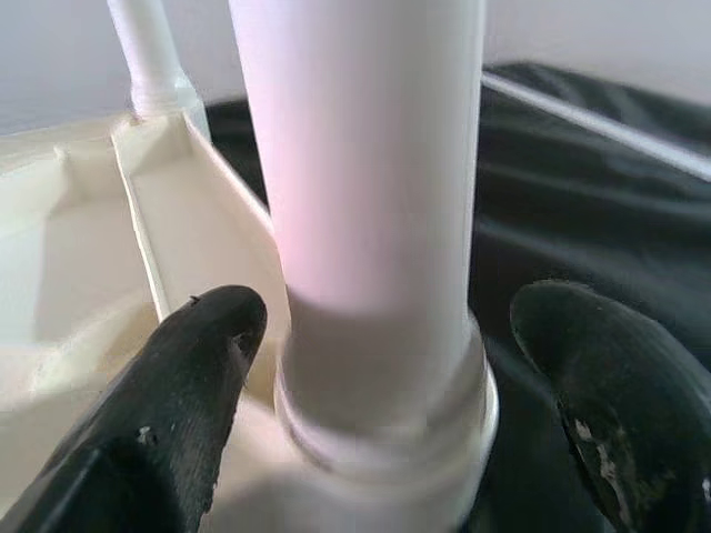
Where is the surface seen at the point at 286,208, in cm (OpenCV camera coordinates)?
(-1.1, -0.8, 7.3)

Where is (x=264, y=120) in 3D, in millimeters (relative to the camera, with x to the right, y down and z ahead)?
(-14, -21, 68)

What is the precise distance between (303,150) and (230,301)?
36 millimetres

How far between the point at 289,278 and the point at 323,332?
0.038 feet

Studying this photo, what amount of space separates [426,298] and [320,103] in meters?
0.04

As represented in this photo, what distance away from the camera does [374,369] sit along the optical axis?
0.266 ft

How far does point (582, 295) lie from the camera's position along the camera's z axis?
3.23 inches

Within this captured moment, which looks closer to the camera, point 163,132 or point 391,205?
point 391,205

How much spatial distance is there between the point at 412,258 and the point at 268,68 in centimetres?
3.5

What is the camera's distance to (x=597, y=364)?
7.1 centimetres

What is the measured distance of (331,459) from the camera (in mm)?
87

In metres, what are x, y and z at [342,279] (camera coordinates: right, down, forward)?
(-0.002, 0.003, 0.073)

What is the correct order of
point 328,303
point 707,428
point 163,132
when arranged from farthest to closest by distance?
point 163,132
point 328,303
point 707,428

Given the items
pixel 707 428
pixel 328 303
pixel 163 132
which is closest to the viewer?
pixel 707 428

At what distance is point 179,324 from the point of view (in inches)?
2.92

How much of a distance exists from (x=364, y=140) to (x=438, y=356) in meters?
0.04

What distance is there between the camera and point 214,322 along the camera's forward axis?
78 mm

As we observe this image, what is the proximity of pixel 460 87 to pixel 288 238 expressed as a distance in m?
0.04

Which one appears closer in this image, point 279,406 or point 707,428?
point 707,428

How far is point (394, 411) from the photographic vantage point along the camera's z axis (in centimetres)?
8.4

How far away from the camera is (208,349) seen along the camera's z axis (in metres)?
0.07

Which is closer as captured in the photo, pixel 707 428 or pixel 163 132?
pixel 707 428

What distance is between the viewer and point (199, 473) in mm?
68
